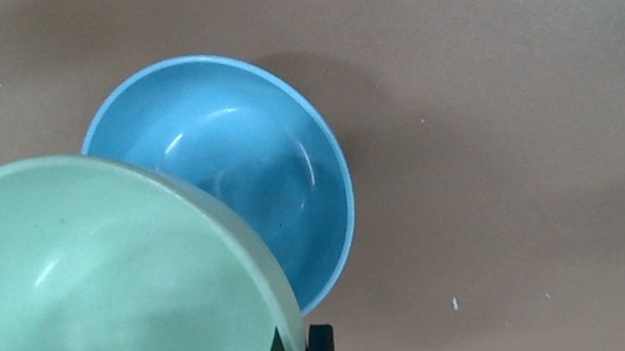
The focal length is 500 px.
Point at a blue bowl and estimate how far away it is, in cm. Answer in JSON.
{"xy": [238, 163], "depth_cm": 26.8}
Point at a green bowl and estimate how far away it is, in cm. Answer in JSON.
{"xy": [80, 311], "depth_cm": 17.8}
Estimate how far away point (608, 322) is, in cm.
25.8
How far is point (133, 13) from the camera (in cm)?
27.4
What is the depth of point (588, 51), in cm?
23.3
